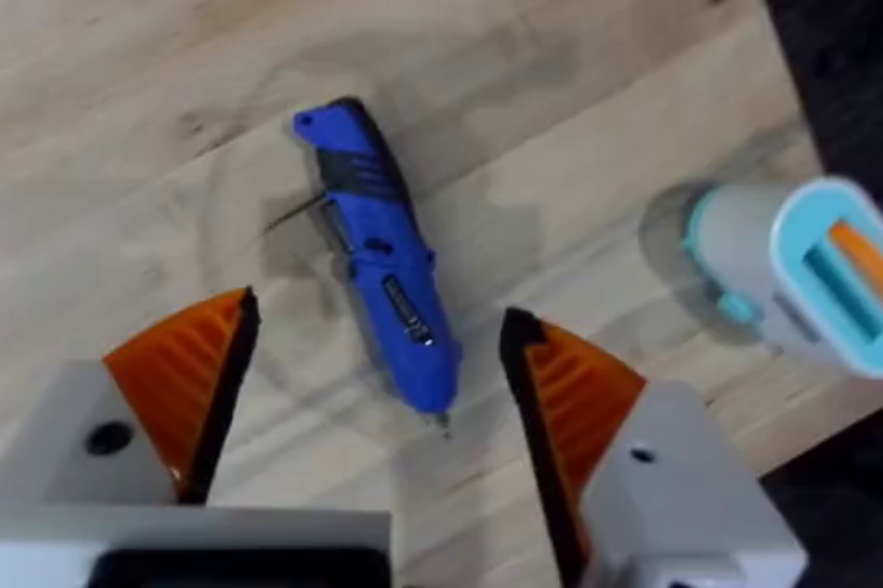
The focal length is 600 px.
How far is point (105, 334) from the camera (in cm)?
38.2
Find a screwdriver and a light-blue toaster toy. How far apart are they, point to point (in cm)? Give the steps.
Screwdriver: at (380, 280), depth ≈ 36.0 cm
Light-blue toaster toy: at (805, 268), depth ≈ 33.7 cm
Gap in the image plane ≈ 24.0 cm
Depth gap = 36.0 - 33.7 = 2.3 cm
Distance = sqrt(gap in the image plane^2 + depth gap^2) = sqrt(24.0^2 + 2.3^2) = 24.1 cm
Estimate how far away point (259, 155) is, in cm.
37.8
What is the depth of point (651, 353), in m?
0.433
